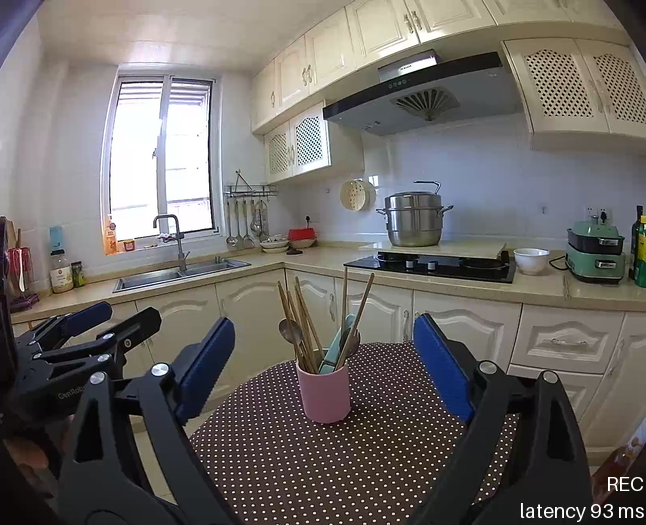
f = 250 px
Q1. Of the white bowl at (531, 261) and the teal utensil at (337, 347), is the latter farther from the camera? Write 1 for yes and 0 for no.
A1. 0

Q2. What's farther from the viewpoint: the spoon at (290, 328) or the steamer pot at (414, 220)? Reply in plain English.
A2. The steamer pot, by depth.

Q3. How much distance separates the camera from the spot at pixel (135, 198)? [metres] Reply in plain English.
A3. The spot at pixel (135, 198) sits about 1.340 m away.

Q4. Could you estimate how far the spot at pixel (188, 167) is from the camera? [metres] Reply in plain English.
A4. 1.592 m.

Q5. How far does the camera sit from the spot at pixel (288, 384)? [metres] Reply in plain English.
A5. I'd say 0.450 m.

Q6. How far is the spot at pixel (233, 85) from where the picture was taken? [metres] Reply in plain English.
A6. Roughly 1.634 m.

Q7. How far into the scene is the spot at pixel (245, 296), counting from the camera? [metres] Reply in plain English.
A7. Estimated at 1.263 m.

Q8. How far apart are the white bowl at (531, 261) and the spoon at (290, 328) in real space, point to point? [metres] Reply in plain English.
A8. ~0.821 m

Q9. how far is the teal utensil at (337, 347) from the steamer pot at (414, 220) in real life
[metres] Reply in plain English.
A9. They're about 0.798 m apart.

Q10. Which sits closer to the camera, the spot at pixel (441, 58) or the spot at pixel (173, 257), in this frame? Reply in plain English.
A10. That would be the spot at pixel (441, 58).

